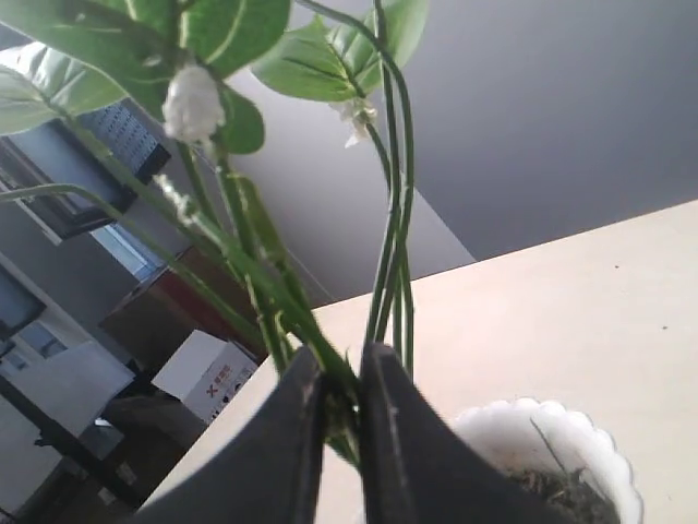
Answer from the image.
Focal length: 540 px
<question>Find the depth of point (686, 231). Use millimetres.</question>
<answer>379 millimetres</answer>
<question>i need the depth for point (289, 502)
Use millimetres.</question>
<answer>63 millimetres</answer>
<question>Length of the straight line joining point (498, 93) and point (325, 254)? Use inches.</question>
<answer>32.3 inches</answer>
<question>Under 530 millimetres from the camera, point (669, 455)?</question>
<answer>yes</answer>
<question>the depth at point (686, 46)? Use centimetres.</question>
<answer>60.5 centimetres</answer>
